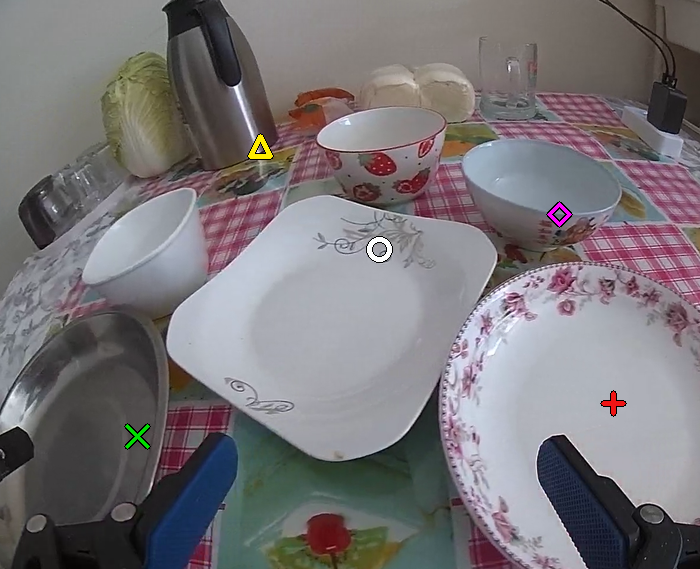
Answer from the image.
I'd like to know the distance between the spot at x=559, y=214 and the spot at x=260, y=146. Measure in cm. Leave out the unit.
42.0

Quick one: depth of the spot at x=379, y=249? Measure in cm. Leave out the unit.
25.3

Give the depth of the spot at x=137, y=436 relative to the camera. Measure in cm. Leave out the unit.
19.0

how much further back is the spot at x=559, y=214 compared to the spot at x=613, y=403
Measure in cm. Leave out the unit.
3.7

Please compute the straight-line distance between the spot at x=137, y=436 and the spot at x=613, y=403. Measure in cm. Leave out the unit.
28.1

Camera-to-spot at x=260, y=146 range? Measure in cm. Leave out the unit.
48.0

